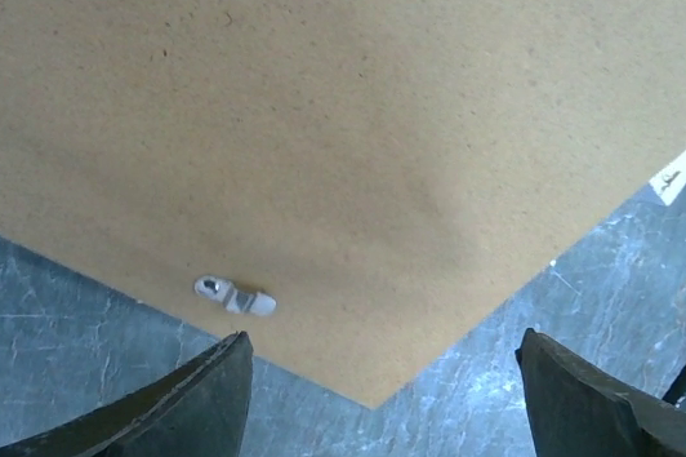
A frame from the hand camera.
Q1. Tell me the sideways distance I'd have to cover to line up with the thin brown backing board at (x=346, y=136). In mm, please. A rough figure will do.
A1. Something like 9 mm to the left.

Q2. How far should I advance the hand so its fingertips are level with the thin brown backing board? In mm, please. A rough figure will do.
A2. Around 27 mm to go.

